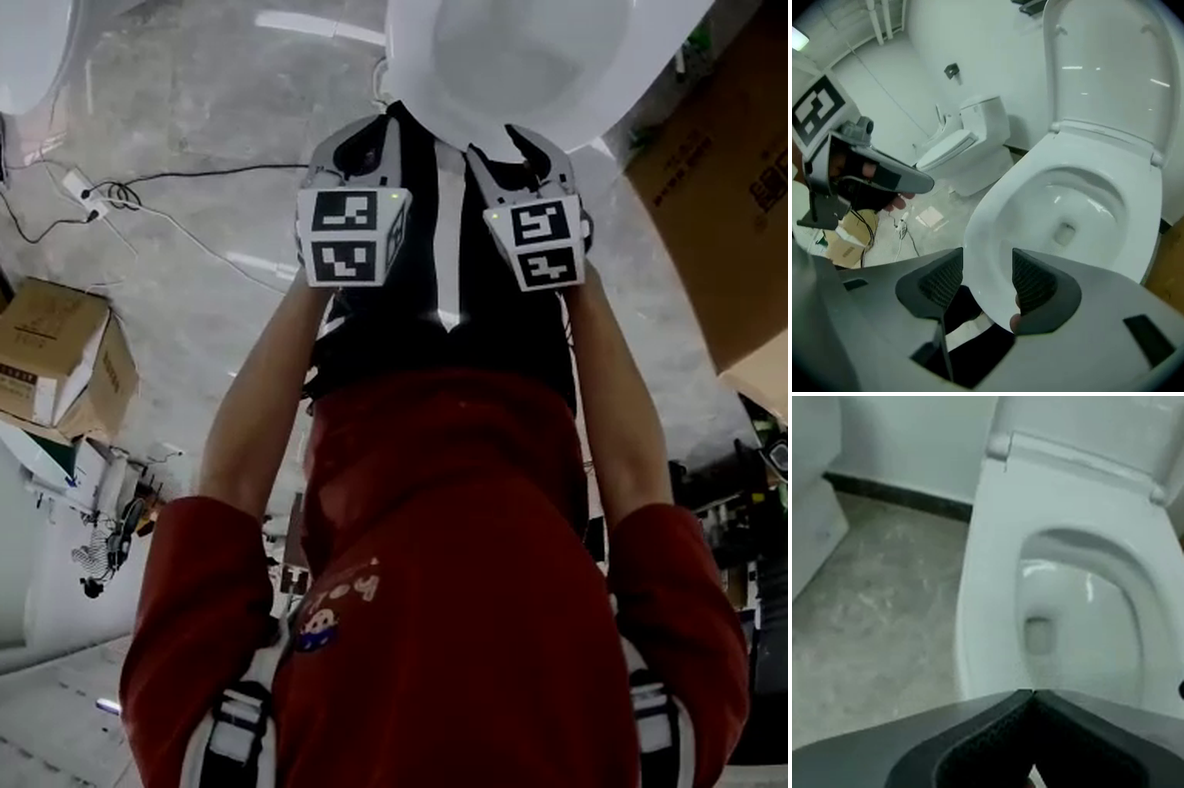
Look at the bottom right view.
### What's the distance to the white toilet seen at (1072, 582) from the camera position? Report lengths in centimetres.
Roughly 52.1 cm

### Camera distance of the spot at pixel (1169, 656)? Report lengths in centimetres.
Roughly 30.8 cm

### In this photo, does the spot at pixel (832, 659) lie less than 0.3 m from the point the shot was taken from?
No

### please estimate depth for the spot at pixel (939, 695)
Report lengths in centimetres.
Roughly 64.1 cm

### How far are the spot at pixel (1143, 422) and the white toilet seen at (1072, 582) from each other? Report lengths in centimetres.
Roughly 35.2 cm

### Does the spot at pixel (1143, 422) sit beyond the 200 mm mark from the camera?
Yes

